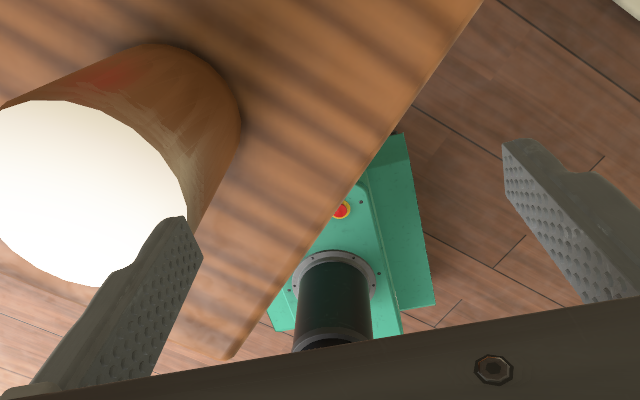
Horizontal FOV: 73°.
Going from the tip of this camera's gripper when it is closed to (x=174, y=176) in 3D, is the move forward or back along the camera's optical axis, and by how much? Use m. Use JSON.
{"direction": "forward", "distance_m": 0.033}

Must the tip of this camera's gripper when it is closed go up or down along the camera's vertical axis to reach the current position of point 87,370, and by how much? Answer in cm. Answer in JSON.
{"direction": "down", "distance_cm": 3.6}

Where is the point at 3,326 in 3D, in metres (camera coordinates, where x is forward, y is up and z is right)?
(1.463, -0.428, -1.070)

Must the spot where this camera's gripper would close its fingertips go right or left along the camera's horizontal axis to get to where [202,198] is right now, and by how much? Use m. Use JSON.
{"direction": "left", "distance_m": 0.064}

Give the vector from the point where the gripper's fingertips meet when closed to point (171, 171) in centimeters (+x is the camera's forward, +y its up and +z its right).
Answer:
(3.1, 1.4, -7.0)

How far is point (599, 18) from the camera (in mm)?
937

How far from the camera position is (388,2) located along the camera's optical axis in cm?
25.4

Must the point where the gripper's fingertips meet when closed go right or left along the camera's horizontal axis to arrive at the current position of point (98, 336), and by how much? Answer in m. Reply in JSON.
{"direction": "left", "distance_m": 0.061}

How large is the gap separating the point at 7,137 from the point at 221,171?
10.1 centimetres

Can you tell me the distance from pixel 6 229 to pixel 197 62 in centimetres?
13.7

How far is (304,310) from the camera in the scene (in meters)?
0.86

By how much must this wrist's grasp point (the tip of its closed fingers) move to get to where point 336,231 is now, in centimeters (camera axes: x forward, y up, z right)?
(79.2, -6.7, 2.9)

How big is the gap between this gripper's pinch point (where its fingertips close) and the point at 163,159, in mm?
80

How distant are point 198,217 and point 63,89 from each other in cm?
7.8

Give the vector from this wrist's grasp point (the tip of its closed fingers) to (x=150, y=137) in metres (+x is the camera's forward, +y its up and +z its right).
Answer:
(0.027, 0.028, -0.077)

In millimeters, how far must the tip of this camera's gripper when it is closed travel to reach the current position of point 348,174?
159

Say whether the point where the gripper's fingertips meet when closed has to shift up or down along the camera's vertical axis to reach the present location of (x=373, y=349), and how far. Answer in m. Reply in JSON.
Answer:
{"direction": "down", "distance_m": 0.020}

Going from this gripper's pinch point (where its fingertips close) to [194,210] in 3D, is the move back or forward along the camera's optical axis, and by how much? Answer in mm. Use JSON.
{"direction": "forward", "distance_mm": 46}

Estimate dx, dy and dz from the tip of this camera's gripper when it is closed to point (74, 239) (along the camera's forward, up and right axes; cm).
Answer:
(5.1, -1.7, -12.2)

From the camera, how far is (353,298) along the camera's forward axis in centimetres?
87.1
